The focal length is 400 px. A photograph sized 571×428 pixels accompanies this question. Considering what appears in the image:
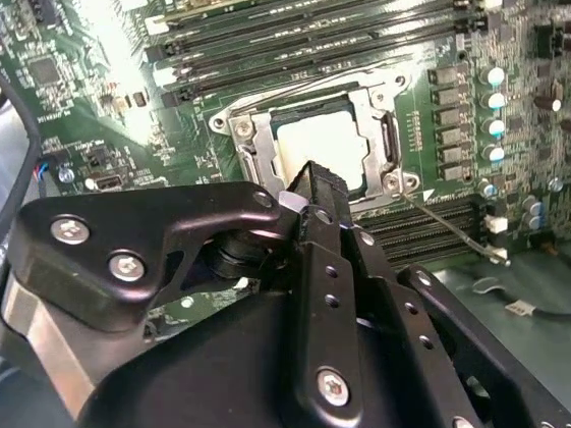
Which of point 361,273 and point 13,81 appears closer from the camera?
point 361,273

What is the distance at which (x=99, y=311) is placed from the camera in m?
0.07

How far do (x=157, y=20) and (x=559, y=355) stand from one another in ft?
0.77

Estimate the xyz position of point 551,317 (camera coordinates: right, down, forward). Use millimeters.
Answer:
(136, 53, 202)

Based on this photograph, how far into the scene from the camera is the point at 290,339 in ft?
0.24

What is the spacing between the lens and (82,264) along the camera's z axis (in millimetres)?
67

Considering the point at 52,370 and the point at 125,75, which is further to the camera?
the point at 125,75

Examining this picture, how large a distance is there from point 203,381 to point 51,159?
19.8cm

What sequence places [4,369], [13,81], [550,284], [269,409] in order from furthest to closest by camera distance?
[4,369]
[550,284]
[13,81]
[269,409]

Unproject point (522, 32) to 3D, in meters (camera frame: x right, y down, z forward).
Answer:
(0.117, -0.090, 0.195)

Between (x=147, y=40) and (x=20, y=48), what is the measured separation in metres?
0.06

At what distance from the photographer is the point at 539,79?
0.20m

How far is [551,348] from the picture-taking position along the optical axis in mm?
189

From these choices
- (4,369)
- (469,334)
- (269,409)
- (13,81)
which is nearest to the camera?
(269,409)

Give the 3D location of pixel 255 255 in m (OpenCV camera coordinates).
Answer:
(-0.008, 0.012, 0.113)

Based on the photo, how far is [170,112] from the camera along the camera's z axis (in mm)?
208

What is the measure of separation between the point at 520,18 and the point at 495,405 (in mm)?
184

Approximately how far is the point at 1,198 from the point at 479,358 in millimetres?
264

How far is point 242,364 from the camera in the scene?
6.9 cm

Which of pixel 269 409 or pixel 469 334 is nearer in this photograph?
pixel 269 409

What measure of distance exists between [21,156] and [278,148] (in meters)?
0.15

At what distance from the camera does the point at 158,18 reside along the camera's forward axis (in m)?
0.17

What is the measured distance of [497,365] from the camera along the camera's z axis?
0.315 ft
